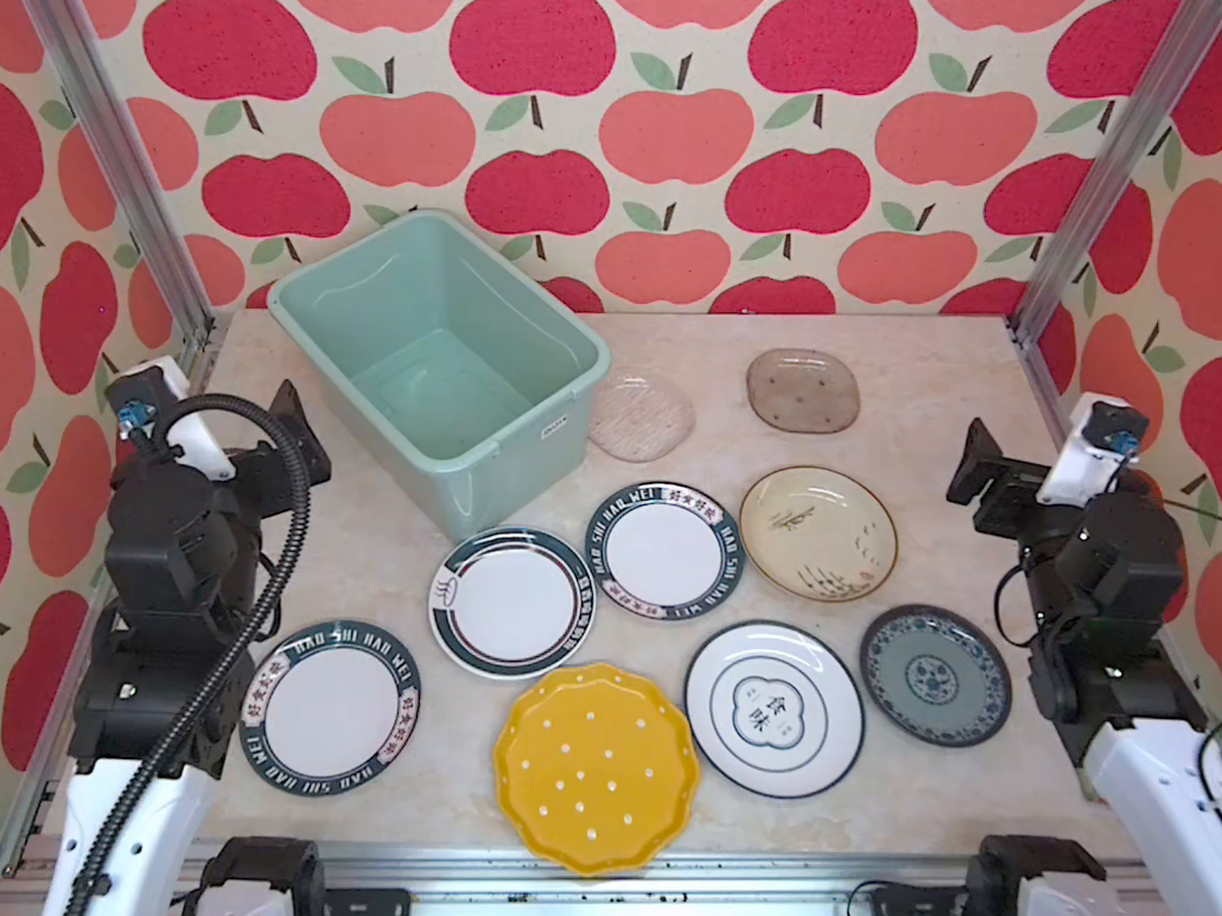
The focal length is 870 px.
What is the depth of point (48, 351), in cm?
91.5
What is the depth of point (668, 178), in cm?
110.3
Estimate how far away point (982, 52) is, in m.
0.99
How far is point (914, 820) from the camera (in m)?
0.82
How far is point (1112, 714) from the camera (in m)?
0.55
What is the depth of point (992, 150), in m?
1.07
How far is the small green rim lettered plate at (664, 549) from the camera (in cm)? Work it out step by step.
True size ≈ 17.8 cm
Edges: (586, 549), (743, 549)
Apparent size = 743 − 586 = 157 px
Depth = focal length × true size ÷ apparent size = 870 × 17.8 ÷ 157 = 98.6 cm
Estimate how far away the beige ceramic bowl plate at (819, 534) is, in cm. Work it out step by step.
True size ≈ 15.7 cm
Edges: (802, 597), (836, 470)
Apparent size = √((836 − 802)² + (597 − 470)²) = 131 px
Depth = focal length × true size ÷ apparent size = 870 × 15.7 ÷ 131 = 104.3 cm
